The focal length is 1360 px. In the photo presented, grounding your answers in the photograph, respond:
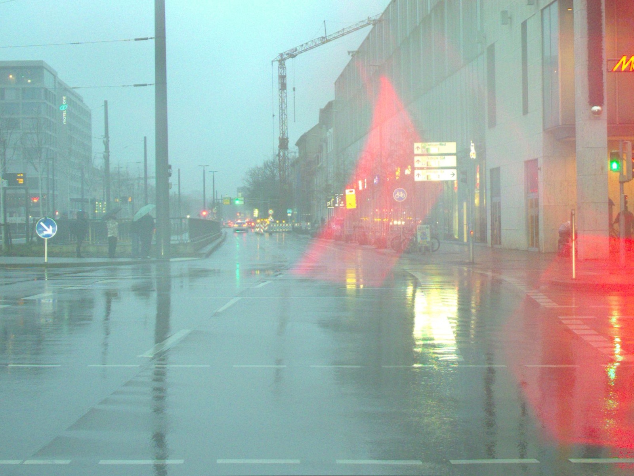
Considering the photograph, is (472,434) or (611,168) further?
(472,434)

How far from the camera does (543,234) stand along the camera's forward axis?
54.3 metres

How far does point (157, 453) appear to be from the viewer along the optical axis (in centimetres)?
846

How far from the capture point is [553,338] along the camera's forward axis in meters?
51.0

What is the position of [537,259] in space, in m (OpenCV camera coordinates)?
(7.44, 0.73, 45.76)

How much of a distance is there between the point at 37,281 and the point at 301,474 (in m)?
32.6

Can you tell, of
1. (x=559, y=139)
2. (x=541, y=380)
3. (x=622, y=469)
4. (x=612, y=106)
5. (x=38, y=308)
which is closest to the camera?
(x=622, y=469)

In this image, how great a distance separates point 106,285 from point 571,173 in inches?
773

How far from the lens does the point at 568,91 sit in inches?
1926

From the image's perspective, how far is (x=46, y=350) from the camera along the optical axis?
129 feet

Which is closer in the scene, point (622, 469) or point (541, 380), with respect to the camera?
point (622, 469)

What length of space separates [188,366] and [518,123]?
46.1 m

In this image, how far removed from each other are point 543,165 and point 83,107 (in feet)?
77.1

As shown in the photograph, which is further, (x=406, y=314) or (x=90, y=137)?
(x=406, y=314)

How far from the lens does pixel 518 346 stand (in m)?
56.5

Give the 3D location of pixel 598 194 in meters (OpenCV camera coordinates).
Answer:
(9.35, -1.42, 45.03)

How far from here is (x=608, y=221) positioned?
4499 centimetres

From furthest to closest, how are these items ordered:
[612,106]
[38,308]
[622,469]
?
[612,106]
[38,308]
[622,469]

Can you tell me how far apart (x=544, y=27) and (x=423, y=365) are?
48.3ft

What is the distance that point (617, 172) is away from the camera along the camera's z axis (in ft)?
147

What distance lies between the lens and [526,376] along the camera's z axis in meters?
56.0

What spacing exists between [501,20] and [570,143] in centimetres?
1206

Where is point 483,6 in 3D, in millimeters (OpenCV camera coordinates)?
(6872, -9446, 55889)
